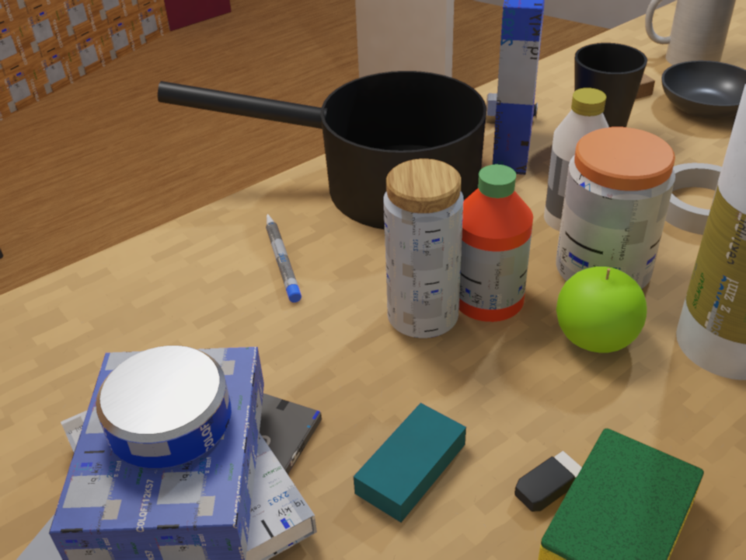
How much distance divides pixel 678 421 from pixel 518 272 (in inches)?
6.90

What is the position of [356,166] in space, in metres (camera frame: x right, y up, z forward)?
(-0.016, 0.112, 0.810)

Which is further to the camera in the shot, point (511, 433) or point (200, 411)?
point (511, 433)

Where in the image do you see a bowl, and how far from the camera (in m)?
[705,88], 1.038 m

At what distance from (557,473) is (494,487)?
0.153 ft

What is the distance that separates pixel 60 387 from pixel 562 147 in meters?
0.499

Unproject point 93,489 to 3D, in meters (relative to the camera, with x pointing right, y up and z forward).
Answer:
(-0.178, -0.134, 0.527)

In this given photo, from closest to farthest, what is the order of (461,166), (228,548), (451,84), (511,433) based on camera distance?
(228,548) < (511,433) < (461,166) < (451,84)

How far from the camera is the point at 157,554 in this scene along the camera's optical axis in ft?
1.713

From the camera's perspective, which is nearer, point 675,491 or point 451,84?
point 675,491

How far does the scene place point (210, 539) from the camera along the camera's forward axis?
0.513 meters

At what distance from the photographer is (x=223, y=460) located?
1.775 ft

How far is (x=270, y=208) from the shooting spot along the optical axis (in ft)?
2.902

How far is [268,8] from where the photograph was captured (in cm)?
365.6

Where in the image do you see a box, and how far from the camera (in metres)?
(165, 499), 0.519 metres

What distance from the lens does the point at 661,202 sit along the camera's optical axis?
694 millimetres

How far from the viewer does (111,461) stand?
0.543 m

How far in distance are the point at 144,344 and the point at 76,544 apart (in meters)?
0.245

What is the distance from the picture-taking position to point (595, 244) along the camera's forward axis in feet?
2.359
